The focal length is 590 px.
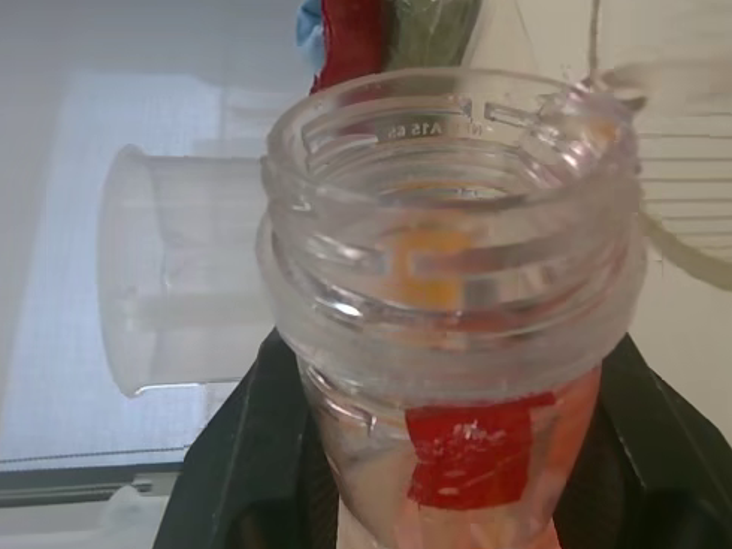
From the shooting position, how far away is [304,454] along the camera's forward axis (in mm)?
61

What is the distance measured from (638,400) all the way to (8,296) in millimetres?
925

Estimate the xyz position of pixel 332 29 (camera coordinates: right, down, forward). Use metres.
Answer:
(-0.023, -0.169, 0.401)

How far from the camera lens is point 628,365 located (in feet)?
0.223

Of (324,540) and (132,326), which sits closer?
(324,540)

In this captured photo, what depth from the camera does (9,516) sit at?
764 millimetres

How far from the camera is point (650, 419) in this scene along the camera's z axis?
0.063m

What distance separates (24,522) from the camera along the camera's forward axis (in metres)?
0.761

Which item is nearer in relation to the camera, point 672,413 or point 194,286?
point 672,413

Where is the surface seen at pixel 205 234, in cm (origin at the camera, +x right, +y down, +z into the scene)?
(-10.2, -2.6, 37.6)

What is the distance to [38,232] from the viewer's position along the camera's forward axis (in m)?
0.846

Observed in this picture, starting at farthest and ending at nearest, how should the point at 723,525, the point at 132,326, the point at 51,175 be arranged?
the point at 51,175, the point at 132,326, the point at 723,525

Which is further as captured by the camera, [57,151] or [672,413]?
[57,151]

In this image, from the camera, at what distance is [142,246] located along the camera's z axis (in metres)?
0.368

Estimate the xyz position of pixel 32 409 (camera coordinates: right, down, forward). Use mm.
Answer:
(-446, 180, 791)

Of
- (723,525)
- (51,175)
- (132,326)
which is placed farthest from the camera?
(51,175)

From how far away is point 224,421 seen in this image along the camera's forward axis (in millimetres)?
64

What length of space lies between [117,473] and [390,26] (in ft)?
2.124

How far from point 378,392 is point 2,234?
3.103 feet

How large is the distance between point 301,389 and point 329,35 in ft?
1.256

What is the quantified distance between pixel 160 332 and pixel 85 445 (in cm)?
52.0

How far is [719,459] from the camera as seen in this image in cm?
6.1

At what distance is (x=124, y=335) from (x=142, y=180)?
109mm
